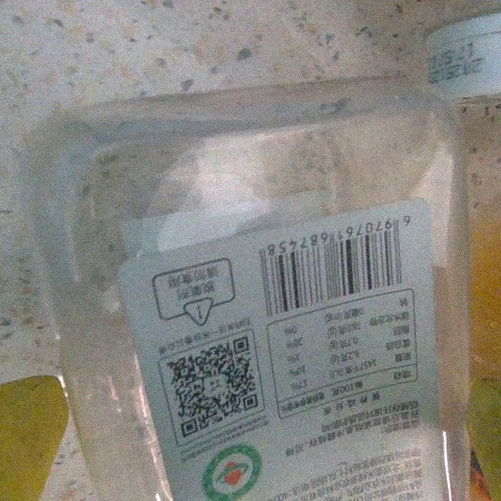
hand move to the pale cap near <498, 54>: Right: 0.052 m; up: 0.071 m; forward: 0.033 m.
